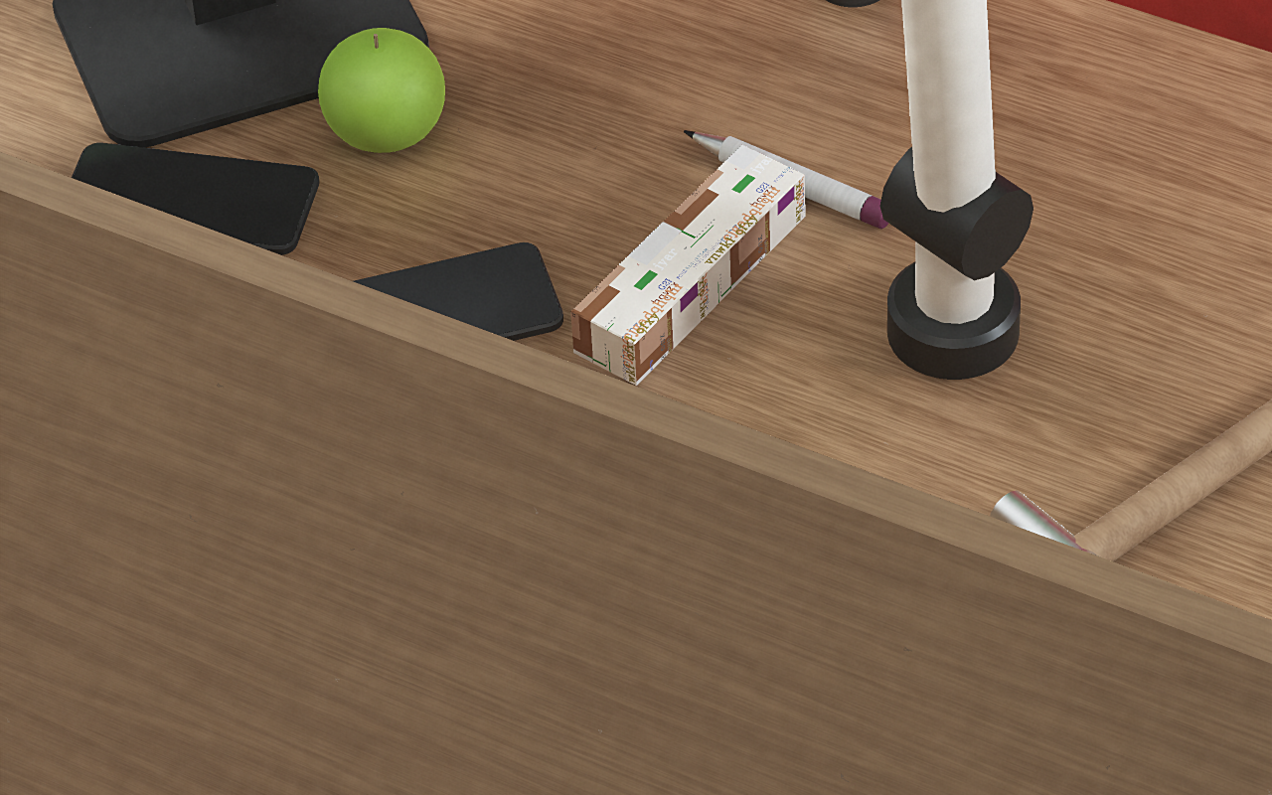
The picture puts the box at column 688, row 264 at a depth of 2.44 metres.
From where the picture was taken, the phone at column 209, row 190 is about 2.54 metres away.
Taking depth into account, the phone at column 209, row 190 and the box at column 688, row 264 are 0.32 metres apart.
The spot at column 945, row 299 lies at a distance from the spot at column 911, row 299 of about 0.03 metres.
The distance from the camera to the spot at column 369, row 100 is 2.51 metres.
From the lens, the spot at column 474, row 293 is about 2.47 metres away.
The vector from the spot at column 479, row 183 to the spot at column 369, row 100 has a length of 0.09 metres.
